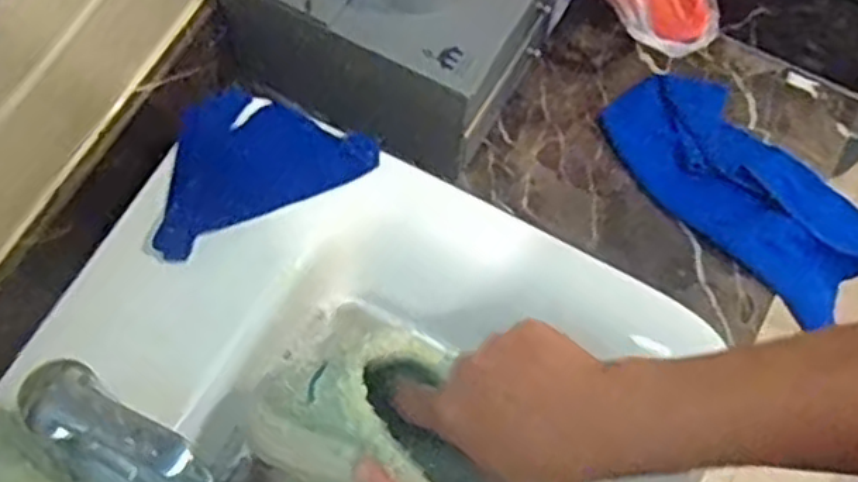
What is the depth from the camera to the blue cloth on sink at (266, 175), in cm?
64.3
